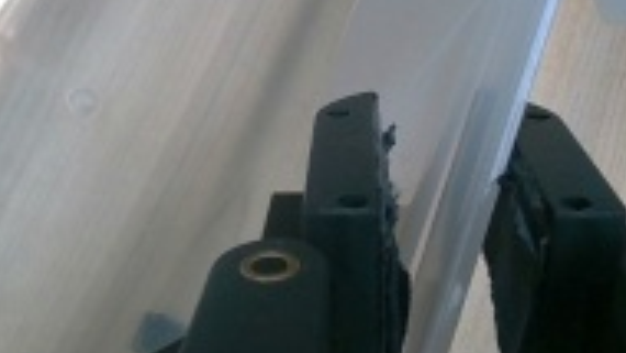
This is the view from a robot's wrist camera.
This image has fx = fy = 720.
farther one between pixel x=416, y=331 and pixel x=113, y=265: pixel x=113, y=265
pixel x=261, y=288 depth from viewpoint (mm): 73
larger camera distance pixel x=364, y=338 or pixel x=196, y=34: pixel x=196, y=34
